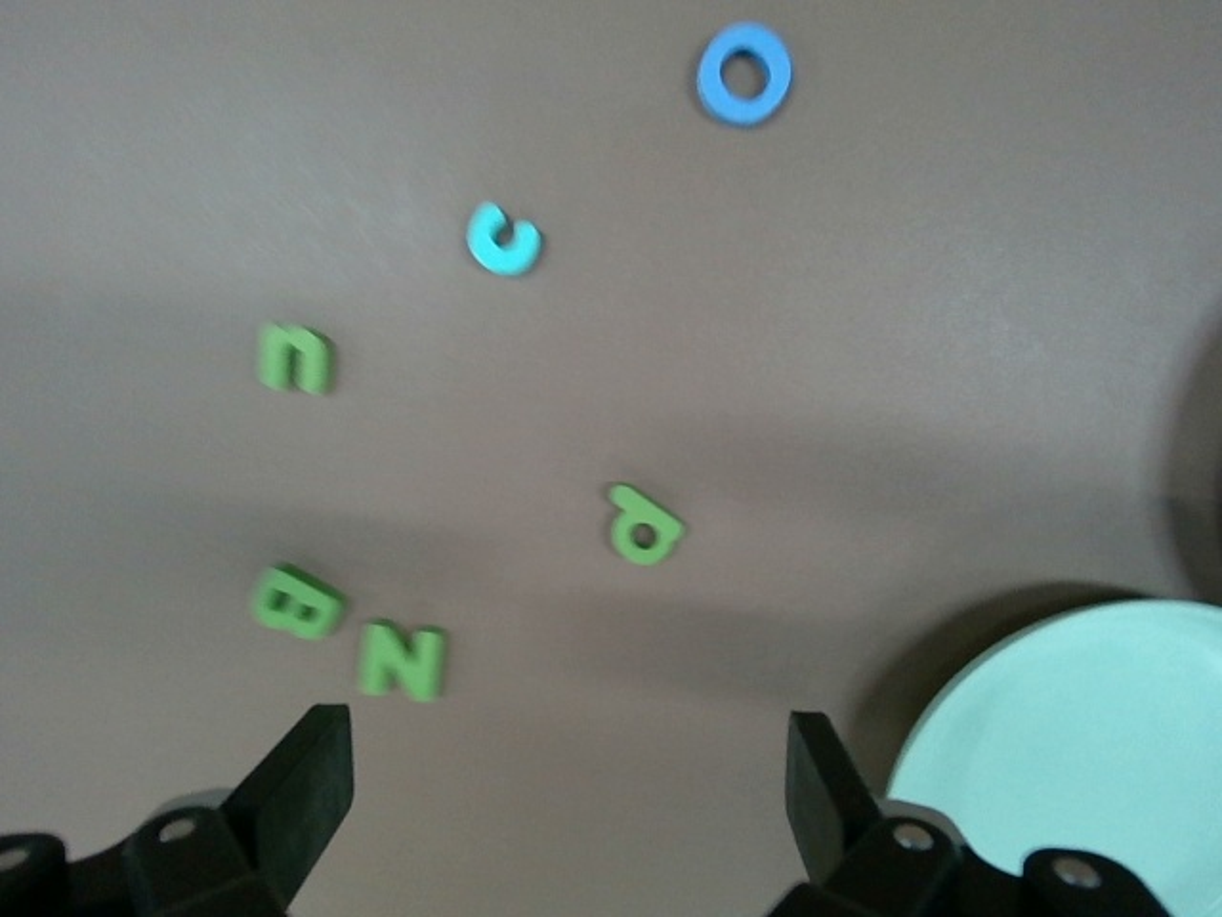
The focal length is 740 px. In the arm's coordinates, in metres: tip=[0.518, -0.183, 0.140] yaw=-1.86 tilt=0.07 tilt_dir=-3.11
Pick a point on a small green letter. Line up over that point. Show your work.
Small green letter: pixel (294, 602)
Where the gripper would land: (584, 565)
Gap right in the picture: about -0.117 m
Gap up in the picture: about -0.012 m
Picture right, in the arm's axes = (cos(yaw), sin(yaw)) = (cos(-1.86), sin(-1.86)) = (-0.285, -0.958)
Picture up, in the arm's axes = (-sin(yaw), cos(yaw)) = (0.958, -0.285)
Move = gap right * picture right + gap up * picture up = -0.117 * (-0.285, -0.958) + (-0.012) * (0.958, -0.285) = (0.022, 0.116) m
Goal = tip + move = (0.518, -0.183) + (0.022, 0.116) = (0.540, -0.067) m
Distance to move = sqrt(0.022^2 + 0.116^2) = 0.118 m
Lined up before moving (within 0.02 m)? 0.118 >= 0.02, so no
